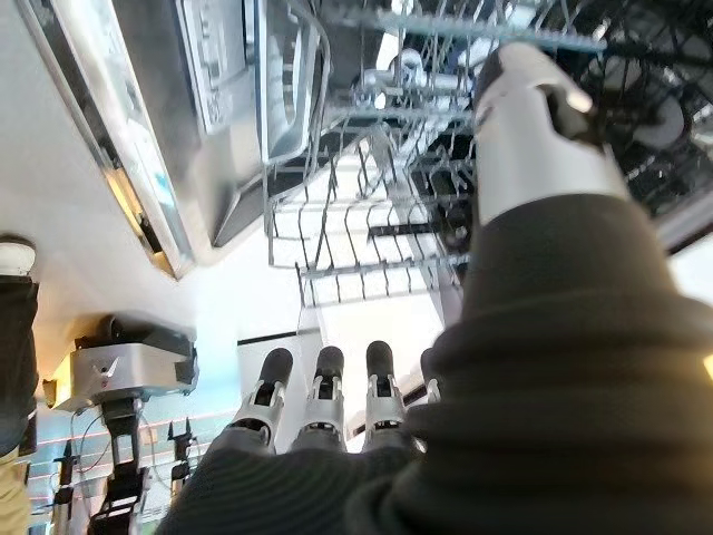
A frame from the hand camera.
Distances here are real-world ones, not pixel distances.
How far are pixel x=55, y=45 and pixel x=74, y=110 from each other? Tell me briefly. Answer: Roughly 5.5 centimeters.
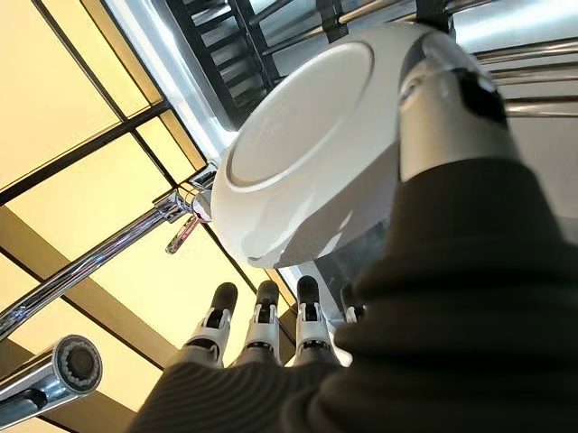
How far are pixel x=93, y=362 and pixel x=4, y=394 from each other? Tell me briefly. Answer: Roughly 5.1 centimeters.
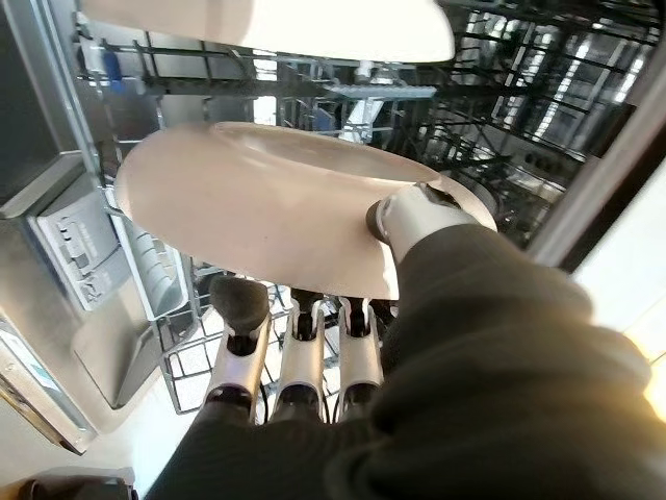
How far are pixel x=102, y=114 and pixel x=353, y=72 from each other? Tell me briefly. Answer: Roughly 21.2 centimeters.
